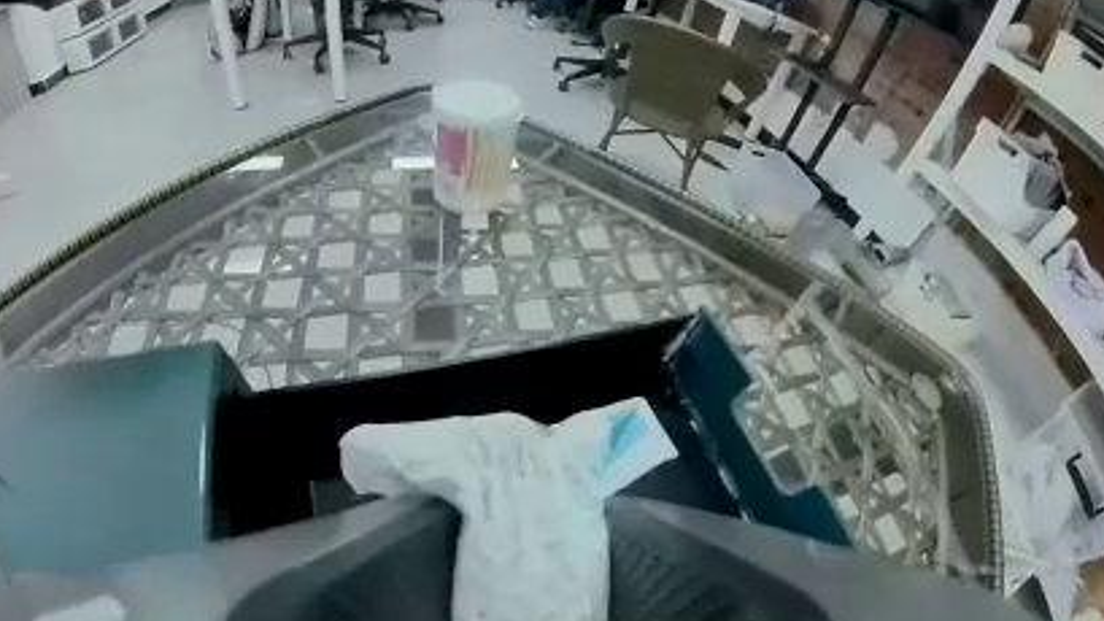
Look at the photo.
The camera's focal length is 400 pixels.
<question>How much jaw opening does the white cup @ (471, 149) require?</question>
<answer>5.0 centimetres.</answer>
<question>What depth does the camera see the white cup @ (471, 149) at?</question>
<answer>23.2 centimetres.</answer>
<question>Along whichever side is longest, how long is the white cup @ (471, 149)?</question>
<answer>8.7 centimetres.</answer>
